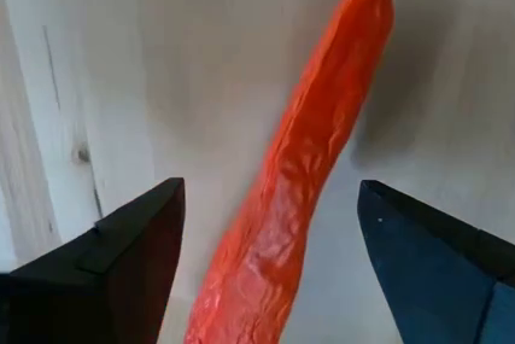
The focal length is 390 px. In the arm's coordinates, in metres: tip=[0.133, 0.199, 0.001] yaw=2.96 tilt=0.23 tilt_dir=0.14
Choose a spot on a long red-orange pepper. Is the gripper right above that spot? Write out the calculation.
Long red-orange pepper: pixel (243, 307)
Where the gripper would land: (279, 198)
Gap right in the image ≈ -0.008 m
Gap up in the image ≈ -0.028 m
Image right, in the arm's axes = (cos(yaw), sin(yaw)) = (cos(2.96), sin(2.96)) = (-0.984, 0.181)
Image up, in the arm's axes = (-sin(yaw), cos(yaw)) = (-0.181, -0.984)
Move = gap right × image right + gap up × image up = -0.008 × (-0.984, 0.181) + (-0.028) × (-0.181, -0.984) = (0.013, 0.026) m
New position = tip + move = (0.133, 0.199) + (0.013, 0.026) = (0.146, 0.225) m
Length of the move = √(0.013² + 0.026²) = 0.029 m
Lined up (within 0.02 m)? 0.029 ≥ 0.02, so no
